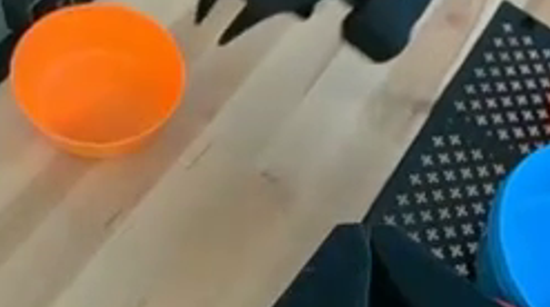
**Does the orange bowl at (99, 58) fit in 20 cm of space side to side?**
yes

